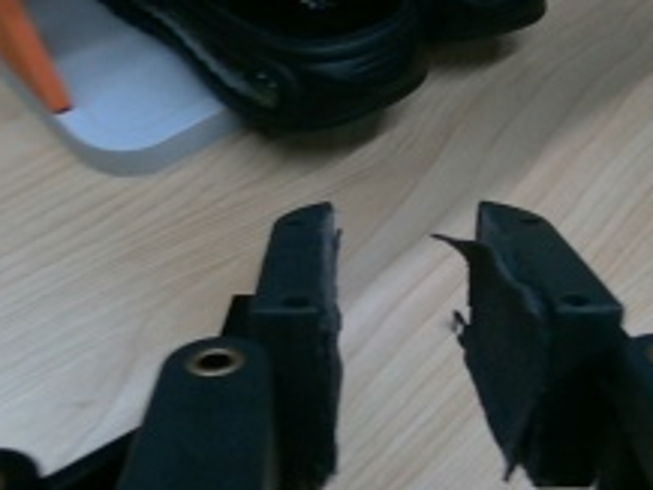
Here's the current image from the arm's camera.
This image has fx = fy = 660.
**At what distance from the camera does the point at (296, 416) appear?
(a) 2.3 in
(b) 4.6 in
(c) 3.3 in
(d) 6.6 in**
c

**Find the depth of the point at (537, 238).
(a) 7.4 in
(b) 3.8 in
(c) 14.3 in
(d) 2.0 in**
b

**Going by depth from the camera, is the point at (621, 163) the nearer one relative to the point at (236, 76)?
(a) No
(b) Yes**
a

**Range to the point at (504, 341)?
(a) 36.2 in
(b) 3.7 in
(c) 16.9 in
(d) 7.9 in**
b

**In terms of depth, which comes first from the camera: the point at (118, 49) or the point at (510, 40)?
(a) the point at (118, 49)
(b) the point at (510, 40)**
a

